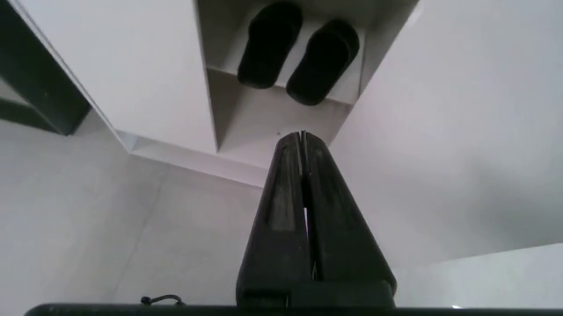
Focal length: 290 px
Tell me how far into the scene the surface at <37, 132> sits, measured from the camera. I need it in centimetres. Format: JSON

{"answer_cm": 93.1}

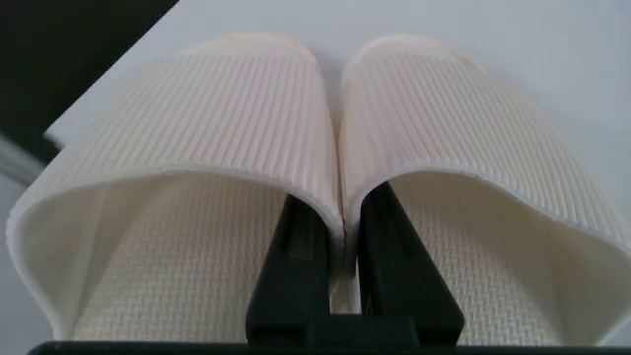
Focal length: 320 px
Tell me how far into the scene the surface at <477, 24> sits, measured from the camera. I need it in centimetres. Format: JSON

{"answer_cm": 31.5}

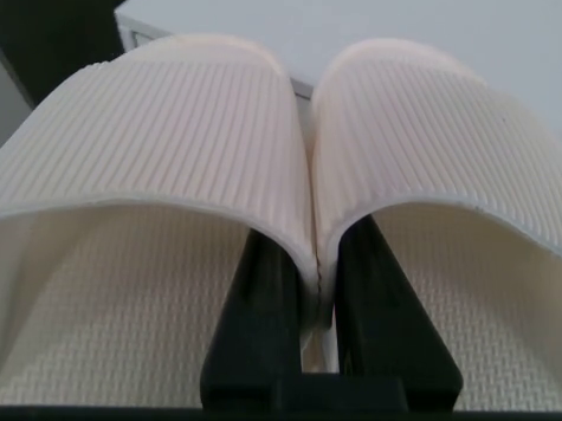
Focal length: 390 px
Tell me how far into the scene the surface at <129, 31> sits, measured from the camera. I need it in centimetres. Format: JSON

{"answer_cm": 37.3}

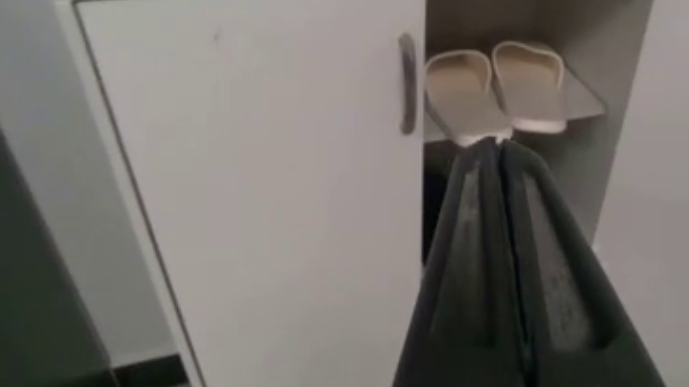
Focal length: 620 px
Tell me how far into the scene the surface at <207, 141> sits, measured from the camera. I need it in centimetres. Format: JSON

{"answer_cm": 59.4}

